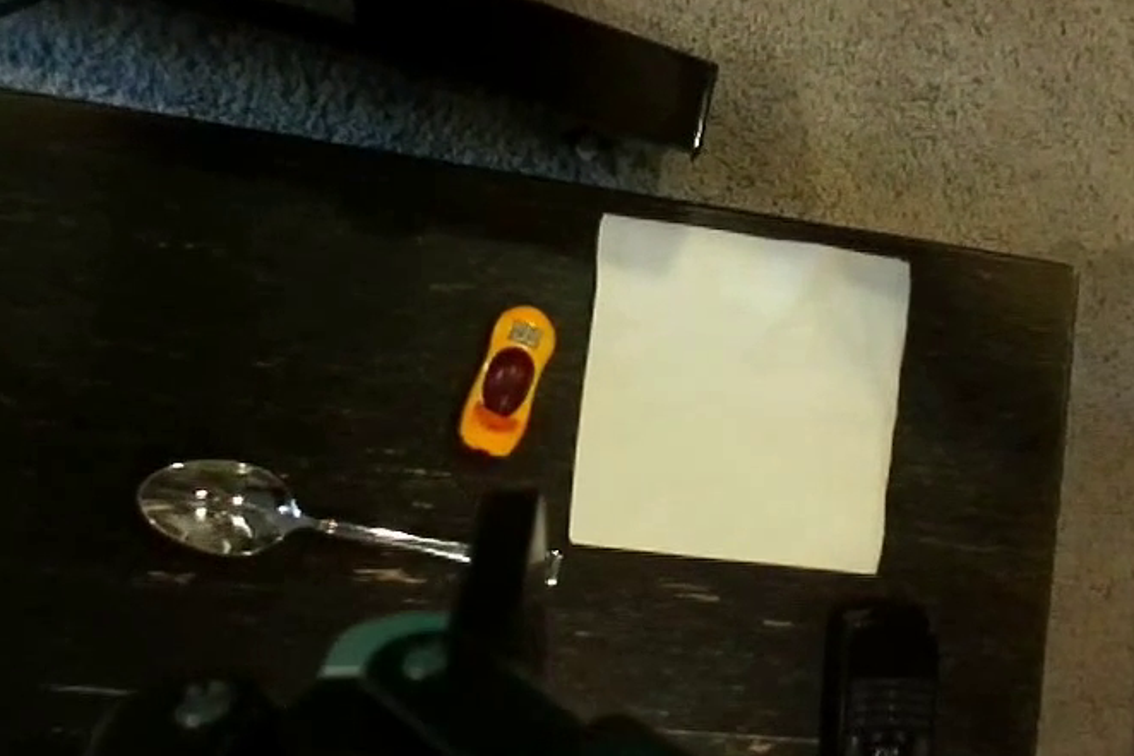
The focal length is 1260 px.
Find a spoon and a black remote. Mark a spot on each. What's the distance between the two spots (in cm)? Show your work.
Spoon: pixel (218, 503), depth ≈ 58.3 cm
Black remote: pixel (881, 648), depth ≈ 63.6 cm
Offset in the image plane ≈ 32.7 cm
Depth offset = 63.6 - 58.3 = 5.3 cm
Distance = sqrt(offset in the image plane^2 + depth offset^2) = sqrt(32.7^2 + 5.3^2) = 33.1 cm
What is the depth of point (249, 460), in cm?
59.5
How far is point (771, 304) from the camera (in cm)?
65.5
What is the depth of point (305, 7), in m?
0.848
